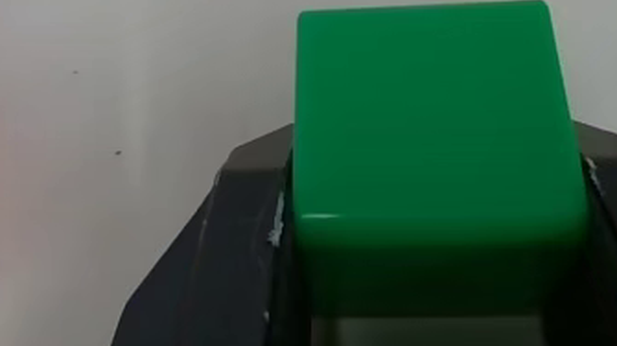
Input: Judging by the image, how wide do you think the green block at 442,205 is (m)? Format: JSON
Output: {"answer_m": 0.028}
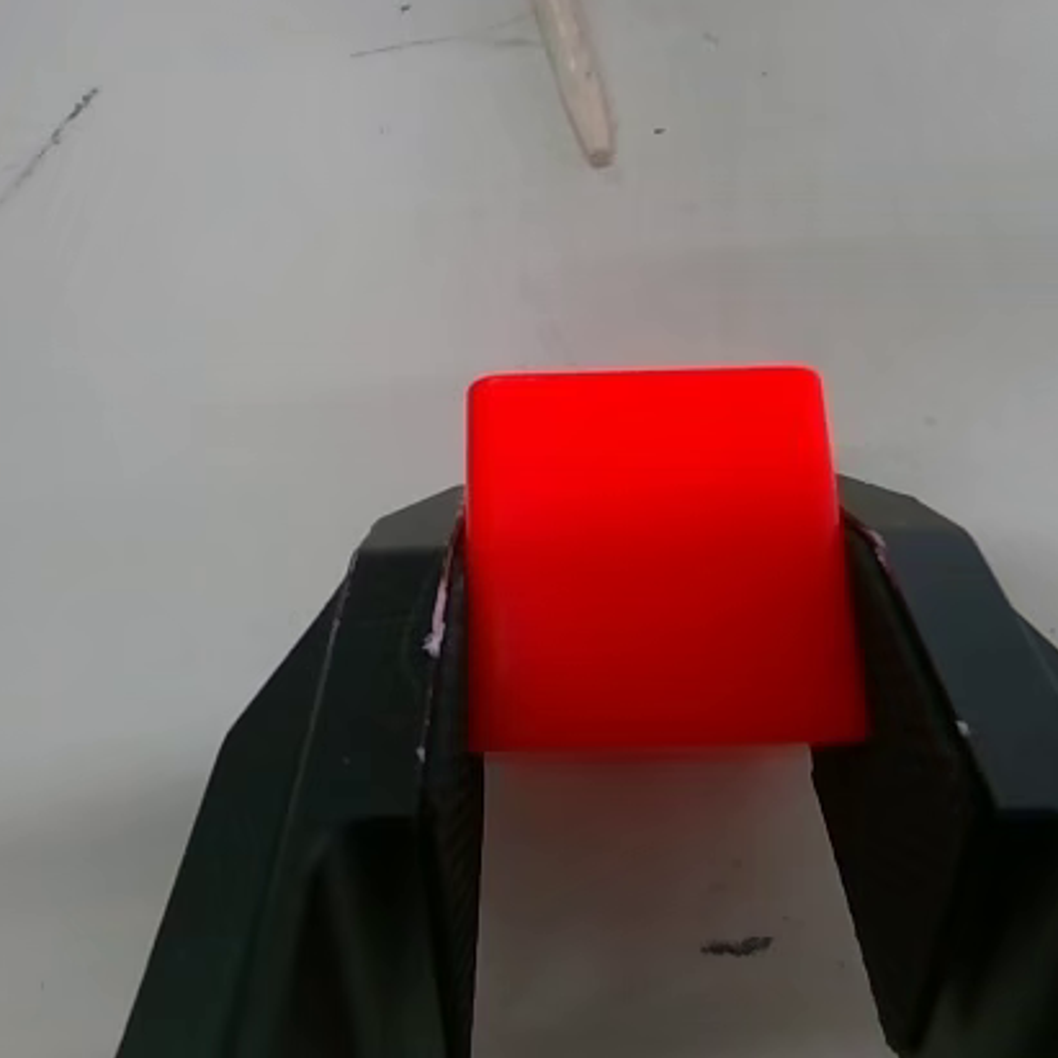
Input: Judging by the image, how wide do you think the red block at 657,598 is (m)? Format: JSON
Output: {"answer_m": 0.029}
